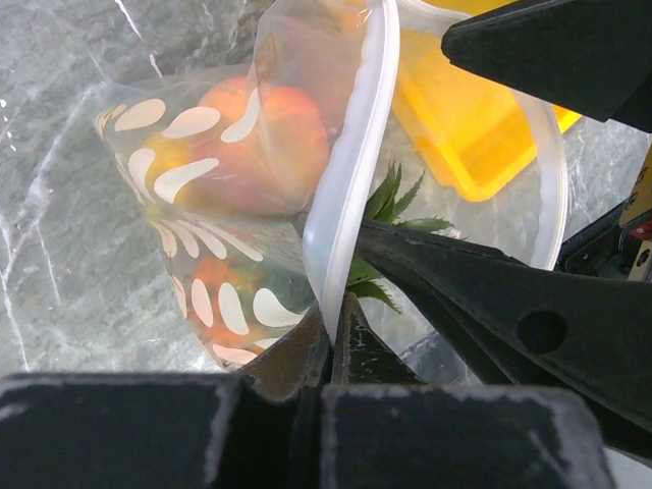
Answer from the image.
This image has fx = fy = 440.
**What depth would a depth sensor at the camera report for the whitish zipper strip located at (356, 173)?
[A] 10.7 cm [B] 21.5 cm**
[A] 10.7 cm

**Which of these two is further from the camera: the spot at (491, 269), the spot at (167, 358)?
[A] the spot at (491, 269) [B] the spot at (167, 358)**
[B] the spot at (167, 358)

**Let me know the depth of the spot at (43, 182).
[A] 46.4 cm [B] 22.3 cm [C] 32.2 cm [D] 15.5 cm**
[C] 32.2 cm

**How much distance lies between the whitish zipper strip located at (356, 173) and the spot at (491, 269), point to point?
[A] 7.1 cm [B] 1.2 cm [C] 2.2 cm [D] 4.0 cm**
[D] 4.0 cm

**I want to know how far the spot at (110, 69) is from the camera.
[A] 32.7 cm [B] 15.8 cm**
[A] 32.7 cm

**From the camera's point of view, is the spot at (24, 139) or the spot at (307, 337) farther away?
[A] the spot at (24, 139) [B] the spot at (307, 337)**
[A] the spot at (24, 139)

